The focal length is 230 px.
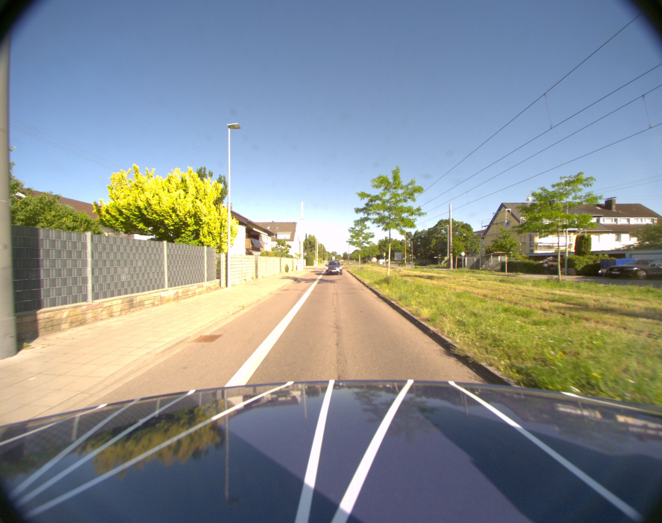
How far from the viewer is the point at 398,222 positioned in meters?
13.4

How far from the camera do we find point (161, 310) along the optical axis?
24.2 feet

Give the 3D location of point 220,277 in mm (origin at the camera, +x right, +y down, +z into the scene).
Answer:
(-5964, 731, 12367)

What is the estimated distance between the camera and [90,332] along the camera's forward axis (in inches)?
206

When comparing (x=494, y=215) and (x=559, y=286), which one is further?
(x=494, y=215)

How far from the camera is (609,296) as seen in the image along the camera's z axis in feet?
31.6

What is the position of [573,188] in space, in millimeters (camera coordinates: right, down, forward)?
(12520, -3895, 12055)

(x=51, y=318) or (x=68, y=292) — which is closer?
(x=51, y=318)

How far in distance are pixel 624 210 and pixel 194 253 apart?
211 feet

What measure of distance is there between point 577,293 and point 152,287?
17.6 m

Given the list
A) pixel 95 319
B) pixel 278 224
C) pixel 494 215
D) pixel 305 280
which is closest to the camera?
pixel 95 319

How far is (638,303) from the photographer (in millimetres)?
8113

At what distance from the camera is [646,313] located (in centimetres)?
668

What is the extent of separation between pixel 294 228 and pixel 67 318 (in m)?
64.6

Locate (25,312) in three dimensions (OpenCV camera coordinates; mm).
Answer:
(-5811, 913, 4403)

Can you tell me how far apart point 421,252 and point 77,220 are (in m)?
67.1

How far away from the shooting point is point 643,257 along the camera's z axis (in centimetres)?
2125

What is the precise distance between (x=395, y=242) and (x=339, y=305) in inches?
2920

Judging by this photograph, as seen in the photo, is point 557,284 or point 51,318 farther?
point 557,284

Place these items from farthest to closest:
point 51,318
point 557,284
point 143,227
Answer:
point 557,284, point 143,227, point 51,318

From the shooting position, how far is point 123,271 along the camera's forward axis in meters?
6.41

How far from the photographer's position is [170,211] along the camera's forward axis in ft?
38.6

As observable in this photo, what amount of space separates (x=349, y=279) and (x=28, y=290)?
17947 millimetres
